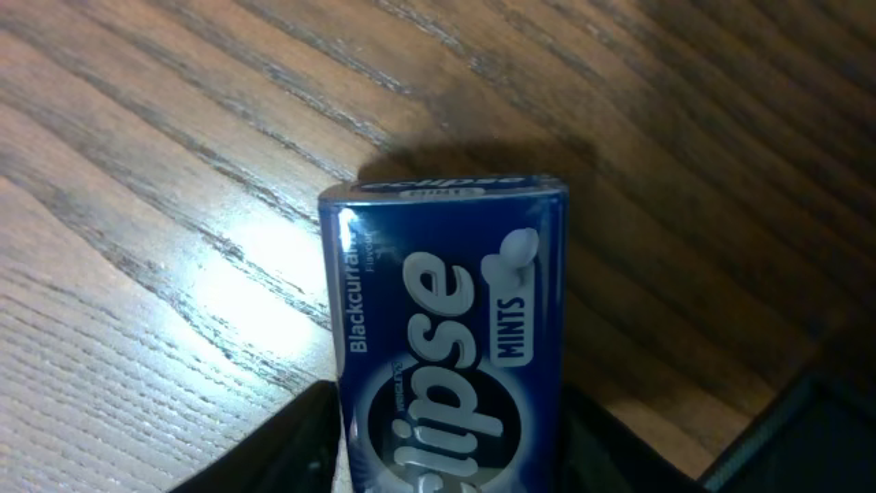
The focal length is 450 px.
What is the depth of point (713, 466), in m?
0.102
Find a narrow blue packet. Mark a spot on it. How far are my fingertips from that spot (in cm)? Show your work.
Where the fingertips would meet: pixel (437, 404), depth ≈ 9.5 cm
Narrow blue packet: pixel (445, 245), depth ≈ 7.0 cm
Forward = object depth - fingertip depth = 7.0 - 9.5 = -2.5 cm
Right of the fingertips ≈ 0.2 cm
Down from the fingertips ≈ -3.4 cm
Distance = √(forward² + right² + down²) = √((-2.5)² + 0.2² + (-3.4)²) = 4.2 cm
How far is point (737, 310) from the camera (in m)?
0.093
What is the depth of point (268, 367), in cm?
10.0
